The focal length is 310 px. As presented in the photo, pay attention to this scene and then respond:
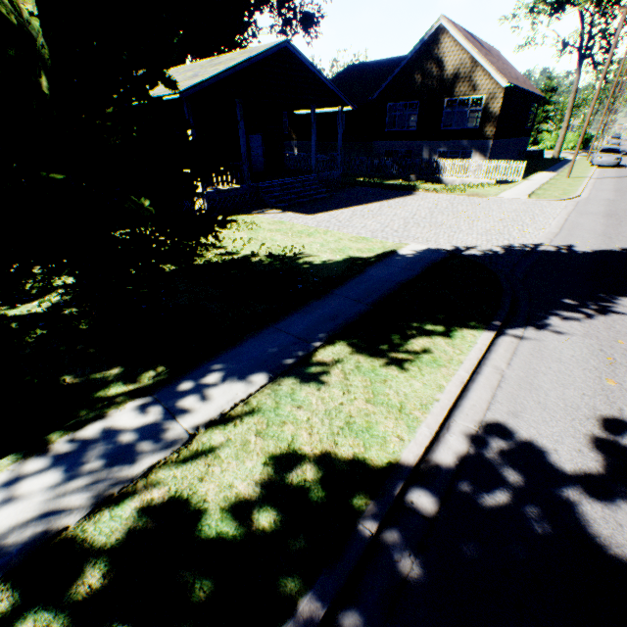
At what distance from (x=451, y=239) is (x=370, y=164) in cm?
2074

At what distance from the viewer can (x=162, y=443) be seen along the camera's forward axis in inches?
140

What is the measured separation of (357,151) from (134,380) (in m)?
37.8

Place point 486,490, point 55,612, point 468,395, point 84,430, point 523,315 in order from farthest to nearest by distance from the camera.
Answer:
point 523,315
point 468,395
point 84,430
point 486,490
point 55,612

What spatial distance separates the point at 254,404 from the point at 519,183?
23.6 m

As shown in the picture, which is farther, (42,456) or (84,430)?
(84,430)

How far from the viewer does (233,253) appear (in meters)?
9.64

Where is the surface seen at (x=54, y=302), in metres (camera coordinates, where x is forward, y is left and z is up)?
(6.95, 5.74, 0.25)

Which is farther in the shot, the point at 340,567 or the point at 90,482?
the point at 90,482

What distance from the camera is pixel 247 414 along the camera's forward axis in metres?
3.88

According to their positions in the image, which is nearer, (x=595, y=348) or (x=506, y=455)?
(x=506, y=455)

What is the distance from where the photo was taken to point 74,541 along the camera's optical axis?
2.69 m

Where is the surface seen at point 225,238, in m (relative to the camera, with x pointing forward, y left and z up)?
(11.05, 3.09, 2.64)

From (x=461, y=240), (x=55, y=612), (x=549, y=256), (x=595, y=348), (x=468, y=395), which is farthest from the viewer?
(x=461, y=240)

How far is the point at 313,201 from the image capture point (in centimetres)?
1684

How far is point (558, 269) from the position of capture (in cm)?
792

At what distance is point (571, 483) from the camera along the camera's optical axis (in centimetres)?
317

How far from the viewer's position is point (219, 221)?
5738mm

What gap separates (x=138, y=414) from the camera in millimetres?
3922

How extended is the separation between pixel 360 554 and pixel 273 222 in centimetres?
1198

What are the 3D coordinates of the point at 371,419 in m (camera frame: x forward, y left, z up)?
(3.78, -0.70, -1.28)

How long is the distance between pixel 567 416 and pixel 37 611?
5.50 m

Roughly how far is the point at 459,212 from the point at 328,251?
25.8 feet
